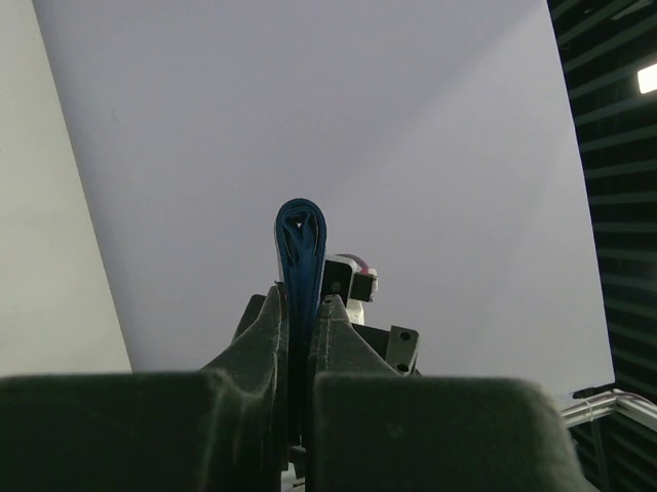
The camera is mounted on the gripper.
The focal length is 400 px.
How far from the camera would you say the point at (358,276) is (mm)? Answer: 326mm
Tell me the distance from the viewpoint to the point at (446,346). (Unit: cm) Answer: 80.9cm
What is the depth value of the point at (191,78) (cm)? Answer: 73.4cm
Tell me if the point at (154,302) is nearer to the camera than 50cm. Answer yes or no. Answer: No
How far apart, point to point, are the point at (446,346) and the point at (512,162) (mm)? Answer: 396mm
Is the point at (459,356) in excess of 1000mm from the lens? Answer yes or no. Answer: No
